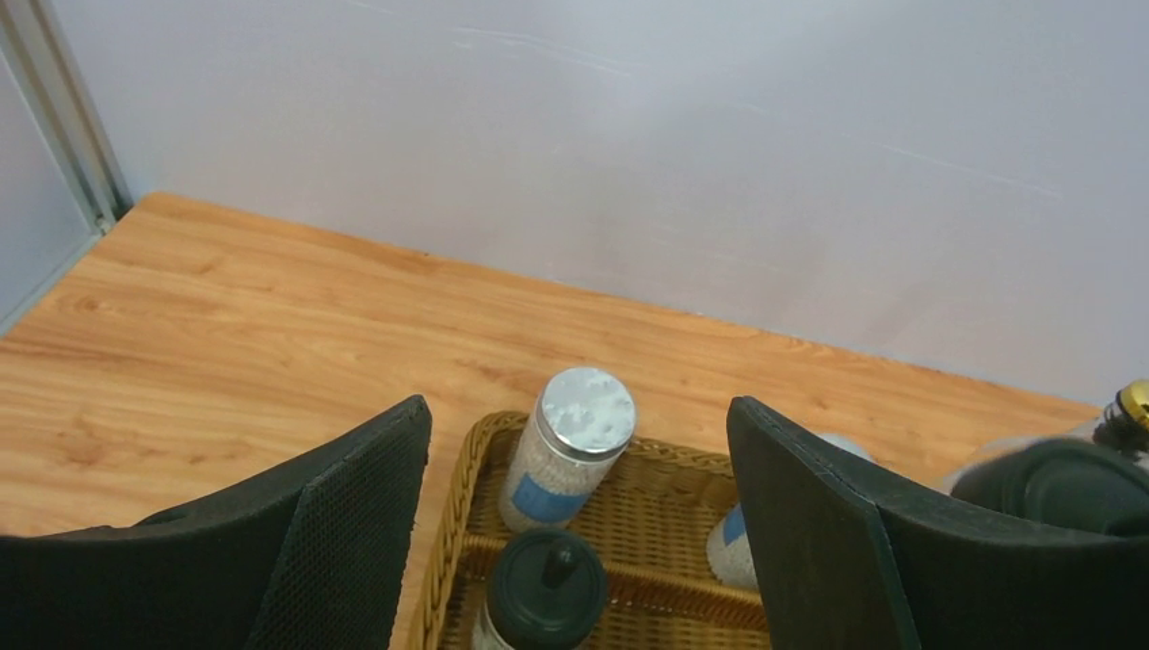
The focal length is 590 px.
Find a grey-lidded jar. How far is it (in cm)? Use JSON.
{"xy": [584, 416], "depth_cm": 32.9}
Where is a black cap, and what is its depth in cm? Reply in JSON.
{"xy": [548, 578], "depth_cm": 29.6}
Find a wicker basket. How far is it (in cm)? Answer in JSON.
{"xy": [664, 497], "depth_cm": 47.9}
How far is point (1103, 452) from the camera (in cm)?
16.6
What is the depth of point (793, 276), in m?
0.600
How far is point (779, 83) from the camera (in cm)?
45.9
